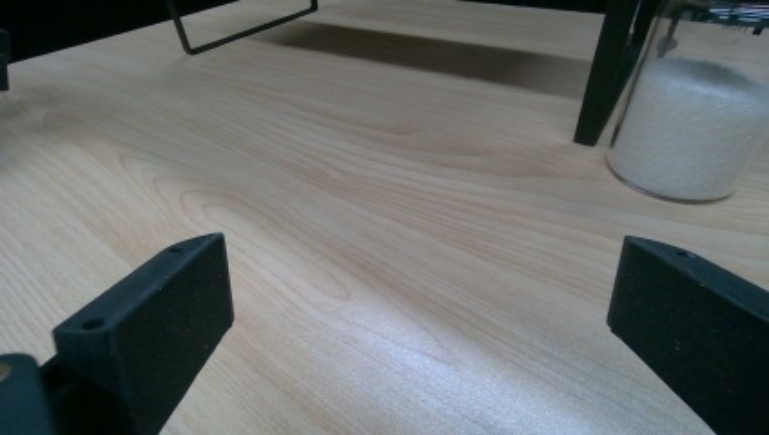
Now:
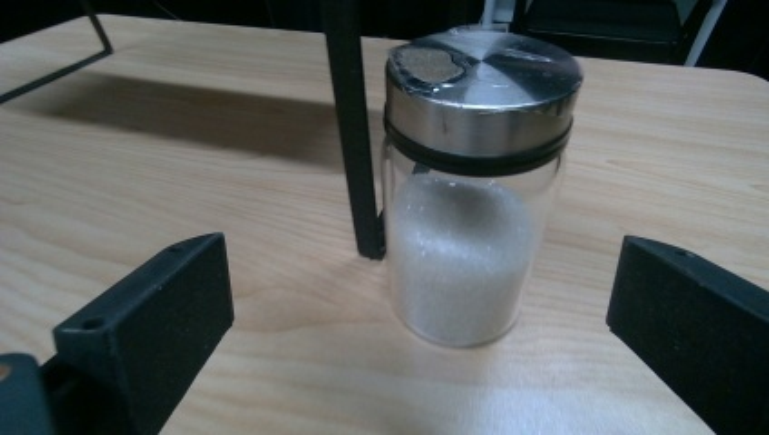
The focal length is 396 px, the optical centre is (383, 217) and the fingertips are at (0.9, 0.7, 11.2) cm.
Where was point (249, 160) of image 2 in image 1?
[456, 79]
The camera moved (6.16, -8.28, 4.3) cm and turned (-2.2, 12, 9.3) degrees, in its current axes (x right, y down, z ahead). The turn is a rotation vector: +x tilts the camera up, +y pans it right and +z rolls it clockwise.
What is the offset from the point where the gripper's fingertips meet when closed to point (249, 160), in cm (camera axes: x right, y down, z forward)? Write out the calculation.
In image 1: (456, 79)
Lens distortion: small
Without the rotation = (456, 79) rotated by (2.2, -12, -9.3) degrees = (349, 60)
Shift in x = 349 − 249 = 100 px
Pixels from centre = 349 − 383 = -34 px
Depth = (focal length × move right − pixels from centre × move ahead) / shift = (396 × 6.16 − (-34) × 4.3) / 100 = (2439.36 − (-146.2)) / 100 = 2585.56 / 100 = 25.9 cm
Right of the camera = (x − centre x) × depth / focal length = (249 − 383) × 25.9 / 396 = -8.8 cm
Down from the camera = (y − centre y) × depth / focal length = (160 − 217) × 25.9 / 396 = -3.7 cm
Offset = (right, down, depth) − fingertips = (-8.8, -3.7, 25.9) − (0.9, 0.7, 11.2) = (-9.7, -4.4, 14.7) cm
Is that point where the fingertips would close? no
